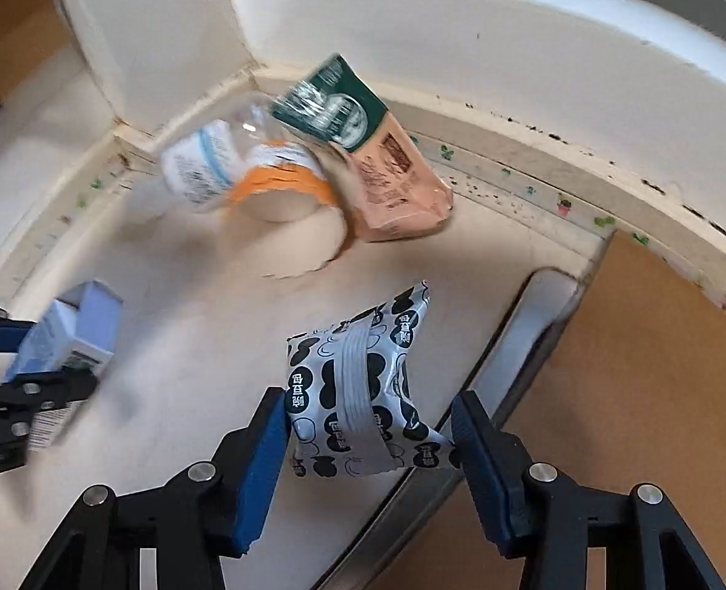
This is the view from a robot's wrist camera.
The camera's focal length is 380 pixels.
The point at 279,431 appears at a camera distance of 4 inches.
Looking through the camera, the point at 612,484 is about 5 inches away.
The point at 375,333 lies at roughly 5 inches from the camera.
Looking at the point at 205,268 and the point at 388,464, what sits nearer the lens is the point at 388,464.
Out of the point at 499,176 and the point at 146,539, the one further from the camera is the point at 499,176.
